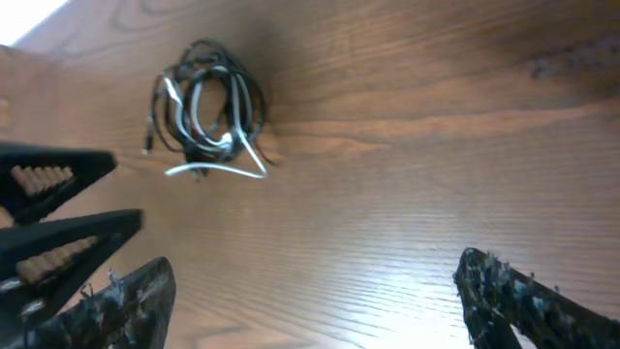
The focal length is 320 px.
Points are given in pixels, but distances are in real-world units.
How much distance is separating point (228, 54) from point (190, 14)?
9.8 centimetres

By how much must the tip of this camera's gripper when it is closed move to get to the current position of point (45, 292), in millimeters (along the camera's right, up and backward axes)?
(-138, -28, -69)

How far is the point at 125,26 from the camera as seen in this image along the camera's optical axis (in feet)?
1.605

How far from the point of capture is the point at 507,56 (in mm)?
220

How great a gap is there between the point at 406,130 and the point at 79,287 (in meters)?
0.244

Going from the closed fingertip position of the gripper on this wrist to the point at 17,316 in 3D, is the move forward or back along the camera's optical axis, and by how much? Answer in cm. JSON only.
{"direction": "forward", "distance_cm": 5.9}

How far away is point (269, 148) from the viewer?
331 mm

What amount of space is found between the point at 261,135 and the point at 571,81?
10.20 inches

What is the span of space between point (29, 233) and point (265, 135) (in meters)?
0.216

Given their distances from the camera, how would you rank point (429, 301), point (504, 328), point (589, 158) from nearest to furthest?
point (504, 328) → point (589, 158) → point (429, 301)

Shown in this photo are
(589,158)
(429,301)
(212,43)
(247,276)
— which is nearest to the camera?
(589,158)

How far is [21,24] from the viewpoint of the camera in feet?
2.245

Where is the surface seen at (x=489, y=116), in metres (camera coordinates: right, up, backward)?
(0.131, 0.041, -0.225)

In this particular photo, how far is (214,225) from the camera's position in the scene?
37.2 cm

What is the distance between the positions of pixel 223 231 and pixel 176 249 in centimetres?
9.2

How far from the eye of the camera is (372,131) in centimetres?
27.2

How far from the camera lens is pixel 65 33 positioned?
1.986 ft

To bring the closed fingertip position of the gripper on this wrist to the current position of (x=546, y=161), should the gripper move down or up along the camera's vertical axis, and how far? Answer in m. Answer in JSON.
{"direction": "up", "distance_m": 0.043}

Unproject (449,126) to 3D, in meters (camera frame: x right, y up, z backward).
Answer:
(0.108, 0.036, -0.239)

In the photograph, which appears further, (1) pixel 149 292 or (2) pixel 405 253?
(2) pixel 405 253

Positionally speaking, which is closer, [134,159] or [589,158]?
[589,158]

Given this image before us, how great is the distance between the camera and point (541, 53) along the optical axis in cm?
21.0

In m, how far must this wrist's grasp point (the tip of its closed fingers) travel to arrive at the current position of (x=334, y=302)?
0.211

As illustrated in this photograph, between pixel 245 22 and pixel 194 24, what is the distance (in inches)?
3.62

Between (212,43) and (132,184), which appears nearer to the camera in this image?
(212,43)

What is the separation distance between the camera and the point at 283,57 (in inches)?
12.77

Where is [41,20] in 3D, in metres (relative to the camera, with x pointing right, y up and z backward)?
(-0.569, 0.326, -0.667)
